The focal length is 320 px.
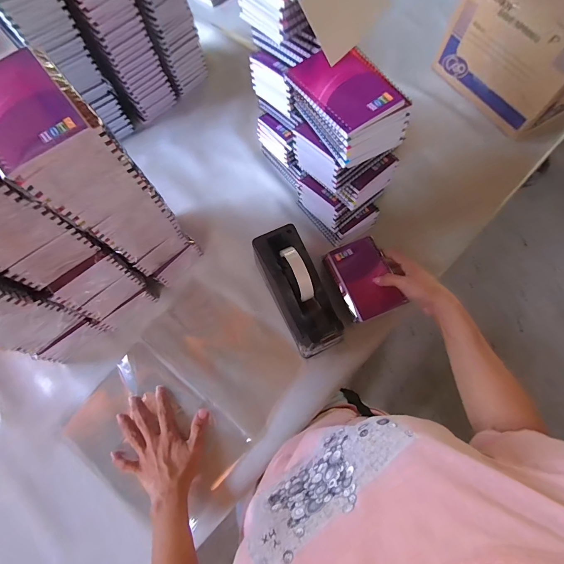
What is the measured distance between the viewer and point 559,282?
56.08 inches

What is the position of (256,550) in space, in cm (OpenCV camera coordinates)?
(-1.9, 20.1, 23.6)

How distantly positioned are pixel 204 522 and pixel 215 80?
90.7 cm

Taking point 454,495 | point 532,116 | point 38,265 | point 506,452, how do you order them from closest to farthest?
1. point 454,495
2. point 506,452
3. point 38,265
4. point 532,116

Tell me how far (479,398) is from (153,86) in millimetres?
821

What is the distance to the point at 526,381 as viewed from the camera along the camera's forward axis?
1385mm

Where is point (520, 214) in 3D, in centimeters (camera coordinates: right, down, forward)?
(109.4, -30.9, 144.5)

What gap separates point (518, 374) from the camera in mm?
1341

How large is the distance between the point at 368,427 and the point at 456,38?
0.816 metres

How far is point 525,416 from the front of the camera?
379mm

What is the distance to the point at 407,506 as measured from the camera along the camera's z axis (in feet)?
0.700

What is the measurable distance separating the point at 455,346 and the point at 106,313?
0.524 m

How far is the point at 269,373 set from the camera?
1.731 ft

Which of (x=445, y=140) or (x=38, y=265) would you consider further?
(x=445, y=140)

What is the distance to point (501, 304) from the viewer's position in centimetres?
138.2

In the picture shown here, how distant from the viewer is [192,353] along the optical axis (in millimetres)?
538

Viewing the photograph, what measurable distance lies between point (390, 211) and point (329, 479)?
2.058ft

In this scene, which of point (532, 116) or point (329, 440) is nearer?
point (329, 440)

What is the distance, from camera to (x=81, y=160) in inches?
11.88

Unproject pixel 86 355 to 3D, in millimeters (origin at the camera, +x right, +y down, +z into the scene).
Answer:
(-330, 124, 532)

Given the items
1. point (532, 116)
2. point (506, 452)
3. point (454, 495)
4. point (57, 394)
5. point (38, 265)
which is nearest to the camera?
point (454, 495)

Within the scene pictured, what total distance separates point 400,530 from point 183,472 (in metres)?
0.338

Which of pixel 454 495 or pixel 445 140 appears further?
pixel 445 140
